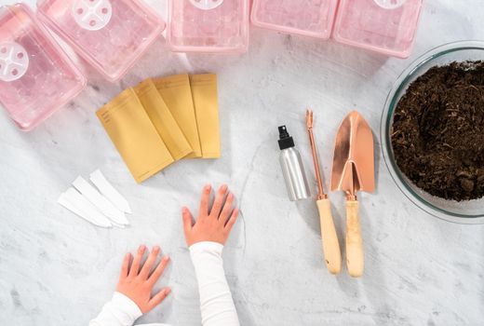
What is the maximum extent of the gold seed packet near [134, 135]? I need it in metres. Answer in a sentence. Lengthwise, the gold seed packet near [134, 135] comes in at around 0.15 meters.
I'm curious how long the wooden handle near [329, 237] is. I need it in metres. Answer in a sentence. Based on the photo, the length of the wooden handle near [329, 237] is estimated at 0.13 meters.
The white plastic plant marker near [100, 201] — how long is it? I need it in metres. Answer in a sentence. The estimated length of the white plastic plant marker near [100, 201] is 0.12 meters.
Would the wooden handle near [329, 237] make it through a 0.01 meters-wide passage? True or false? false
